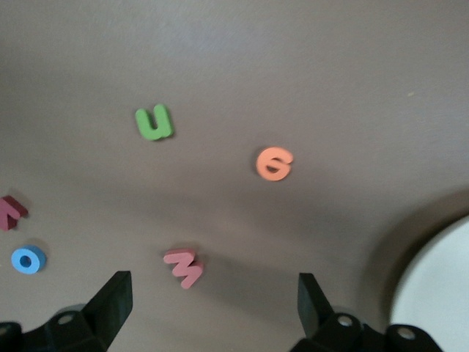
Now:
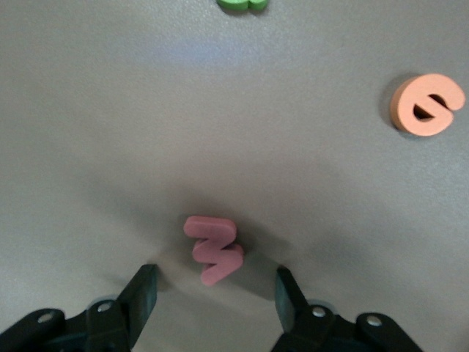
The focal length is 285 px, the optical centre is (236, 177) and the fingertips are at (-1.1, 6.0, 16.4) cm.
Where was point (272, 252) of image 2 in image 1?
[220, 262]
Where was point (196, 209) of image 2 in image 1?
[167, 246]
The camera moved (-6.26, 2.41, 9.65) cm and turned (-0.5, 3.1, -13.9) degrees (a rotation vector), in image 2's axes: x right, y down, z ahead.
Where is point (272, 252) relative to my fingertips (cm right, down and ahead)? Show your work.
Match in image 1: (220, 262)
Lens distortion: small
Corrected for the turn = (220, 262) rotated by (0.5, -3.1, 13.9) degrees = (185, 252)
Shift in x = 185 − 272 = -87 px
Pixels from centre = 185 − 236 = -51 px
Depth = (focal length × move right − pixels from centre × move ahead) / shift = (285 × (-6.26) − (-51) × 9.65) / (-87) = (-1784.1 − (-492.15)) / (-87) = -1291.95 / (-87) = 14.8 cm
Right of the camera = (x − centre x) × depth / focal length = (272 − 236) × 14.8 / 285 = 1.9 cm
Down from the camera = (y − centre y) × depth / focal length = (252 − 177) × 14.8 / 285 = 3.9 cm
Offset = (right, down, depth) − fingertips = (1.9, 3.9, 14.8) − (-1.1, 6.0, 16.4) = (3.0, -2.1, -1.6) cm
Between the fingers? no
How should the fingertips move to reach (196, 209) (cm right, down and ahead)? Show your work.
Match in image 1: (167, 246)
Lens distortion: small
Corrected for the turn = (167, 246) rotated by (0.5, -3.1, 13.9) degrees = (136, 224)
Shift in x = 136 − 196 = -60 px
Pixels from centre = 136 − 236 = -100 px
Depth = (focal length × move right − pixels from centre × move ahead) / shift = (285 × (-6.26) − (-100) × 9.65) / (-60) = (-1784.1 − (-965)) / (-60) = -819.1 / (-60) = 13.7 cm
Right of the camera = (x − centre x) × depth / focal length = (196 − 236) × 13.7 / 285 = -1.9 cm
Down from the camera = (y − centre y) × depth / focal length = (209 − 177) × 13.7 / 285 = 1.5 cm
Offset = (right, down, depth) − fingertips = (-1.9, 1.5, 13.7) − (-1.1, 6.0, 16.4) = (-0.8, -4.5, -2.7) cm
Between the fingers? no
